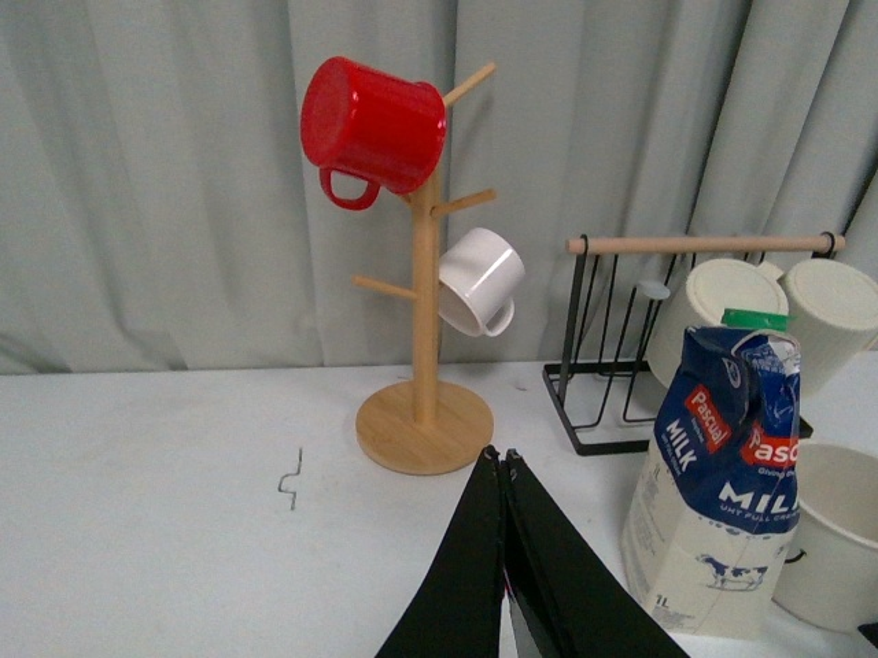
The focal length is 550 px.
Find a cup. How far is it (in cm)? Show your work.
Position in the image: (480, 270)
Endpoints: (465, 334), (491, 232)
Size in pixels = √((491 − 465)² + (334 − 232)²) = 105 px
Real size ≈ 9.0 cm
Distance = focal length × real size / size in pixels = 550 × 9.0 / 105 = 47.1 cm
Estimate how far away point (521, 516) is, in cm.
7.9
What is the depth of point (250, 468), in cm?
46.3
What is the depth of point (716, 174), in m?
0.499
